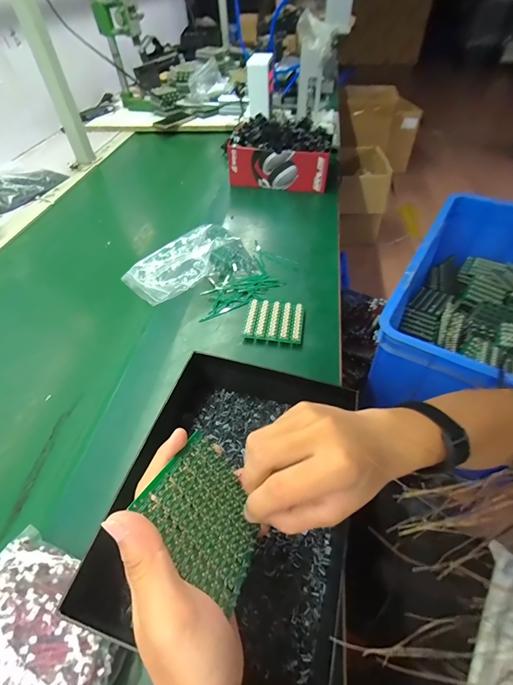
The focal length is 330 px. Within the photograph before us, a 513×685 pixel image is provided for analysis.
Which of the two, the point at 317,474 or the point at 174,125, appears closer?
the point at 317,474

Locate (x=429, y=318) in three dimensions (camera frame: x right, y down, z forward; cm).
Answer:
(42.9, -5.9, 81.0)

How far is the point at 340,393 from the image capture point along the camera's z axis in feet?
1.082

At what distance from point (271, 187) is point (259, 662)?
0.845 metres

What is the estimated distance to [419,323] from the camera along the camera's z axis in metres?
0.803

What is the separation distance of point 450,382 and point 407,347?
102 millimetres

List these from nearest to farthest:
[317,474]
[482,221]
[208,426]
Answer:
[317,474], [208,426], [482,221]

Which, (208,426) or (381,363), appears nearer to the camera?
(208,426)

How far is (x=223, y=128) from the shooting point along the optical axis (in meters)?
1.114

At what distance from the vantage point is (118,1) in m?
1.100

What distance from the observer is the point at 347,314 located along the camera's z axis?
0.974 metres

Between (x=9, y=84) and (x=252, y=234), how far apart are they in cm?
97.6

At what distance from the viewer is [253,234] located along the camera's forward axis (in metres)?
0.693

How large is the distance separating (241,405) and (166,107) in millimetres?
1278

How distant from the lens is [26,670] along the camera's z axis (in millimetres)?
226

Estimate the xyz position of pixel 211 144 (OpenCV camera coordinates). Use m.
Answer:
(-0.164, -0.714, 1.181)

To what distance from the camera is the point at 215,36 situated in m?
2.178

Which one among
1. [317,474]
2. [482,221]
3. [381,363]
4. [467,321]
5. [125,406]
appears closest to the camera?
[317,474]

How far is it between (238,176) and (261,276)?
14.62 inches

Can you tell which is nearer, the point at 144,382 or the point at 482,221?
the point at 144,382

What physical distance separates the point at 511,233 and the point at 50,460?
125.5cm

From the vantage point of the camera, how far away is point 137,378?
446 mm

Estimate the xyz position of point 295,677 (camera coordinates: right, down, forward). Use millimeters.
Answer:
(28, 242, 236)
